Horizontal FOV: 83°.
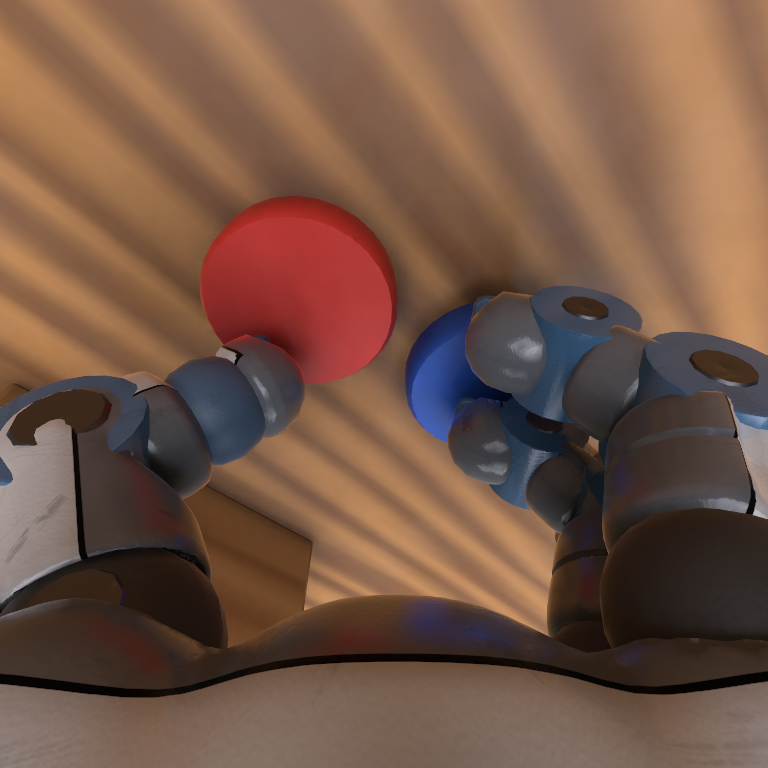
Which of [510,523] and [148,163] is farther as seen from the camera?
[510,523]

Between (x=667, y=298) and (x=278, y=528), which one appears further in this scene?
(x=278, y=528)

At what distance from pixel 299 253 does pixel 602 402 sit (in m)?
0.069

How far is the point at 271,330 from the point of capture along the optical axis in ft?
0.356

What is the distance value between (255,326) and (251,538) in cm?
9.2

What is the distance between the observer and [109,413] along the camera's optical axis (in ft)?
0.246

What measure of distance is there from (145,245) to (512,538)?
0.557 feet

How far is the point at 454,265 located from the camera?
0.356ft

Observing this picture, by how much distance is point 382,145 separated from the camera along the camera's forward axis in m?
0.092

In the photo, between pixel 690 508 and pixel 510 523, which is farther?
pixel 510 523

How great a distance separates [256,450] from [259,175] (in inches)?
3.53

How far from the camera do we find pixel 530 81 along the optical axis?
0.085m

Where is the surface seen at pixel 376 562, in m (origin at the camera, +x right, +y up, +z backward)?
(-0.003, -0.081, -0.197)

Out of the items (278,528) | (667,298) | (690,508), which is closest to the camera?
(690,508)

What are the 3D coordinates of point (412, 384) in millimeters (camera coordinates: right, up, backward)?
(8, 0, -120)

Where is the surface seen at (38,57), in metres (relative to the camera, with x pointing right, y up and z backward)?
(-0.066, 0.062, -0.082)

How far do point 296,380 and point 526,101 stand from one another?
7.5 centimetres

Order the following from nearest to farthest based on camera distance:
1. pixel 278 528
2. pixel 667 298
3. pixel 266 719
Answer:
pixel 266 719, pixel 667 298, pixel 278 528

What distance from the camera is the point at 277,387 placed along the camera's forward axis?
9.4cm

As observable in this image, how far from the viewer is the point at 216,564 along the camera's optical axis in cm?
14.7

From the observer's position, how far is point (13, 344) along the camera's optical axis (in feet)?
0.403

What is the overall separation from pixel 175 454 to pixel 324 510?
3.98 inches

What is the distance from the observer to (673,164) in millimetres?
94
